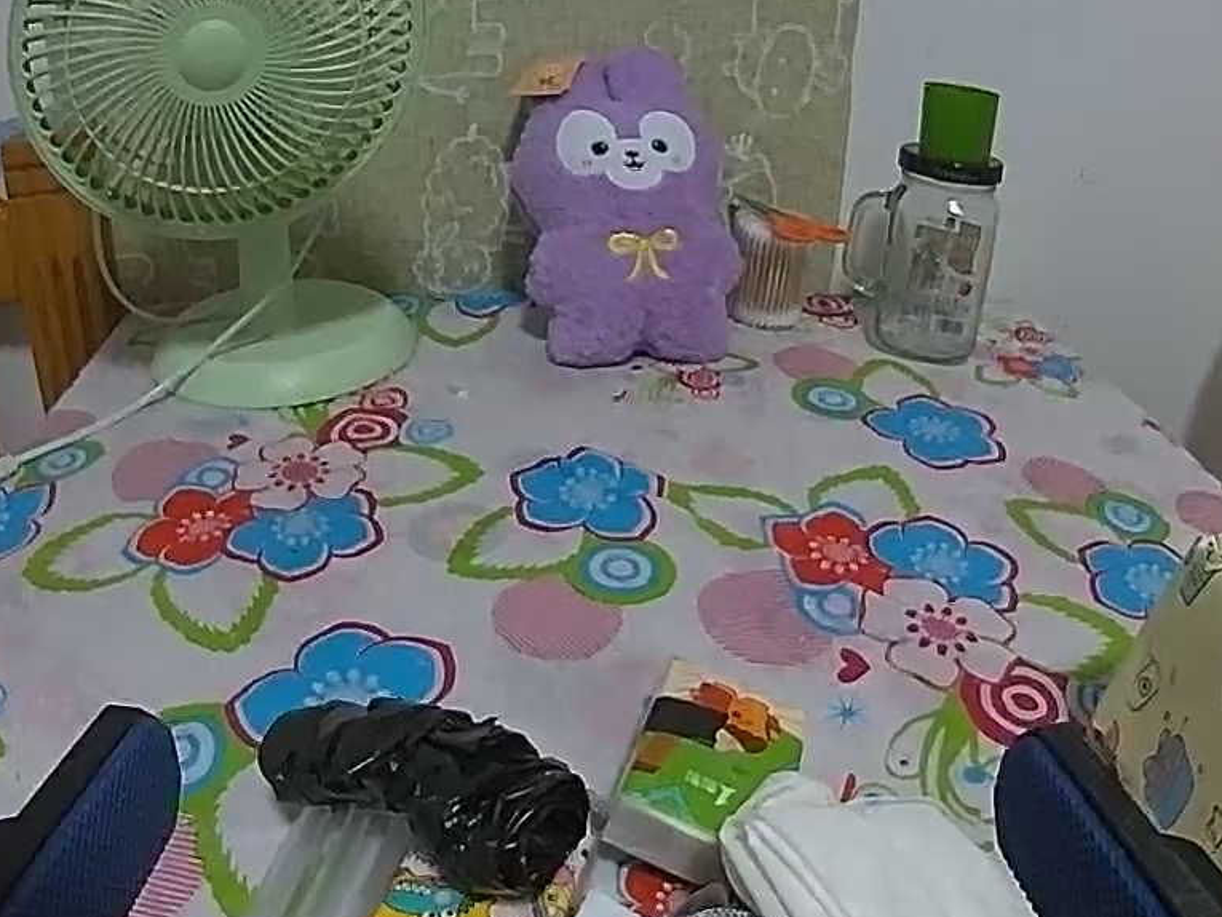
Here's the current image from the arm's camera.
**If the purple plush toy is towed to the right on screen, is it being pulled toward the green fan? Return JSON.**
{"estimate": "no"}

**If the robot finishes with the black plastic bag roll and moves on to the green fan, is its sideways motion in the image to the right or left? Return JSON.**
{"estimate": "left"}

**Sorting the black plastic bag roll and the green fan by pixel row counted from the top, smallest first, which ends up first in the list: the green fan or the black plastic bag roll? Return JSON.**
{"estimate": "the green fan"}

**Under the rule 'ignore the purple plush toy unless it is the farther of it and the green fan from the lens', is the purple plush toy ignored? Return JSON.**
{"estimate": "no"}

**Scrolling through this picture from its upper end, which of the green fan or the black plastic bag roll do you come across first? Return JSON.**
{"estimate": "the green fan"}

